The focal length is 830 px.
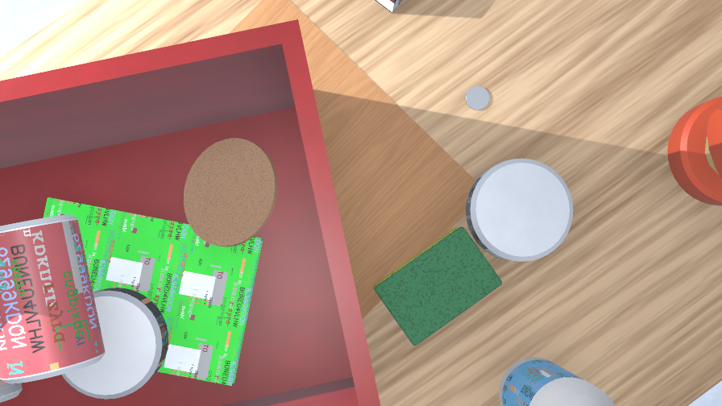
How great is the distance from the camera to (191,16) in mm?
720

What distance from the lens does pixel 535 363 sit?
67.5 cm

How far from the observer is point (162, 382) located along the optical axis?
699 mm

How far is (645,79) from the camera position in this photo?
0.724 meters

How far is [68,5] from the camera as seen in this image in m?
1.624

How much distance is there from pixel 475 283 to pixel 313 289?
13.7 cm

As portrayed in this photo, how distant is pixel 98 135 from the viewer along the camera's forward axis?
65.6 centimetres

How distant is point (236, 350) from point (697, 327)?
0.393 m

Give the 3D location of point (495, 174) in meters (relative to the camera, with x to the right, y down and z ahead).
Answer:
(0.111, -0.023, 0.681)

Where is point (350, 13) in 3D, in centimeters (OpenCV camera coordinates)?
(-0.9, -16.5, 72.2)

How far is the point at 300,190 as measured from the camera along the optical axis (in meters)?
0.710

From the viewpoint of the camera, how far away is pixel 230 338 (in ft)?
2.252

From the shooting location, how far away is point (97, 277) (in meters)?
0.687

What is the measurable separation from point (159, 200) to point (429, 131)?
0.239 m

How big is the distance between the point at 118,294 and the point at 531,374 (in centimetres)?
32.9

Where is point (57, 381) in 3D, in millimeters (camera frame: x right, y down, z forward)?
(-255, 150, 697)

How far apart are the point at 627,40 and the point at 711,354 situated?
280 millimetres

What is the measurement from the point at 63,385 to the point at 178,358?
10.3 cm
